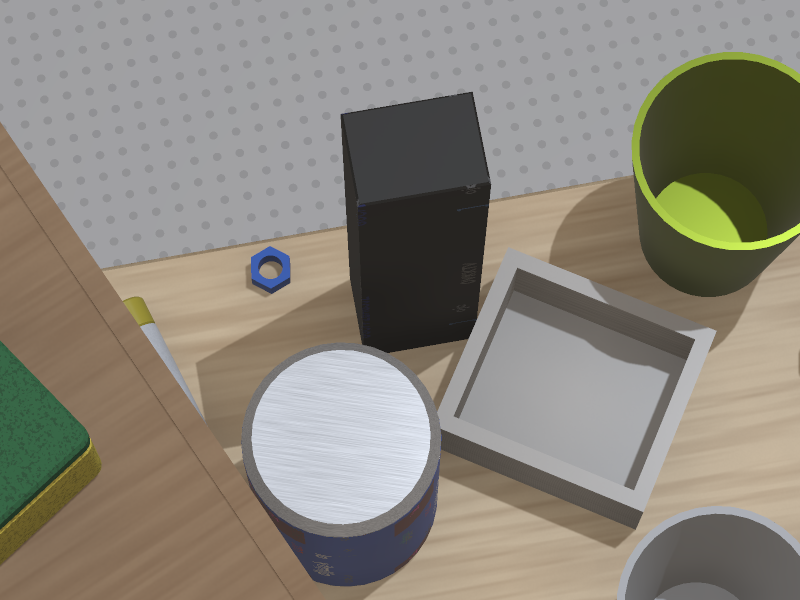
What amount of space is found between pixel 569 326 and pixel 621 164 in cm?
68.1

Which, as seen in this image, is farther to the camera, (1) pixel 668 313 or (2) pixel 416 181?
(1) pixel 668 313

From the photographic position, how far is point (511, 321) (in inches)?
43.39

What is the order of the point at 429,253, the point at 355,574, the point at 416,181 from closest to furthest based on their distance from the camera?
the point at 416,181 < the point at 429,253 < the point at 355,574

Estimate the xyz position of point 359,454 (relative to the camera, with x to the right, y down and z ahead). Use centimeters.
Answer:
(-1.5, 5.7, 97.7)

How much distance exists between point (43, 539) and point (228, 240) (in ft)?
3.647

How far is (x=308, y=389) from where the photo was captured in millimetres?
984

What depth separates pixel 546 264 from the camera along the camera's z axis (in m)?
1.075

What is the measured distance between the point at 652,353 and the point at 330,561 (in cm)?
17.2

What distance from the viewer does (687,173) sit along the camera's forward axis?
3.665ft

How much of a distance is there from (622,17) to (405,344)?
753 millimetres

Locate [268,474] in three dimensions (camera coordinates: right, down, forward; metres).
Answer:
(-0.048, 0.064, 0.974)

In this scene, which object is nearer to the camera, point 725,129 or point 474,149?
point 474,149

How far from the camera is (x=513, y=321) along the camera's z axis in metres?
1.102

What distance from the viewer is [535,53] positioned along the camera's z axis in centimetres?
179.3

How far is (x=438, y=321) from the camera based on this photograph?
1.068 m

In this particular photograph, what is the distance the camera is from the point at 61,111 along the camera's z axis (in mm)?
1780
